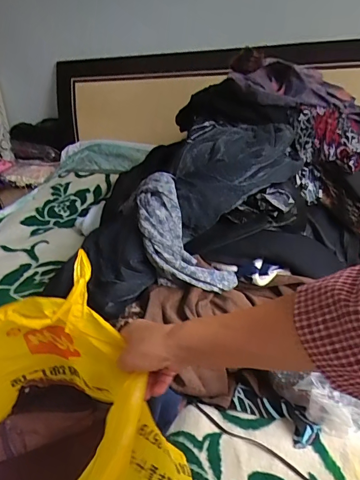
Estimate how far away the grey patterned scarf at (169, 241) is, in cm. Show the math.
Edges: (146, 178), (218, 293)
Physical size ≈ 27.8 cm
Size in pixels = sqrt((218 - 146)^2 + (293 - 178)^2) = 136 px
Focal length ≈ 380 px
Distance from the camera = focal length * physical size / size in pixels = 380 * 27.8 / 136 = 77.7 cm
